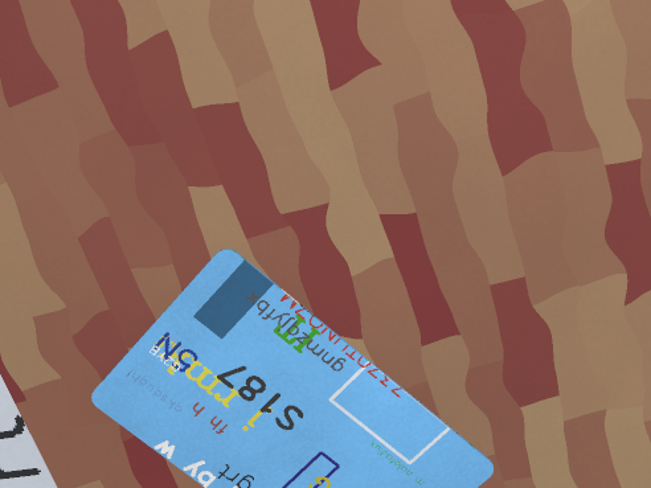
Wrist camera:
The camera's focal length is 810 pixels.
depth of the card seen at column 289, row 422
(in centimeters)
19.6 cm
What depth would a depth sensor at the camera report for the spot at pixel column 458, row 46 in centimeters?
16.6 cm
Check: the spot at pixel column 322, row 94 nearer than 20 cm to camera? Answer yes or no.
yes
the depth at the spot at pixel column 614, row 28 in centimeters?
16.3 cm
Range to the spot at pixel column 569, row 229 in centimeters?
17.7 cm
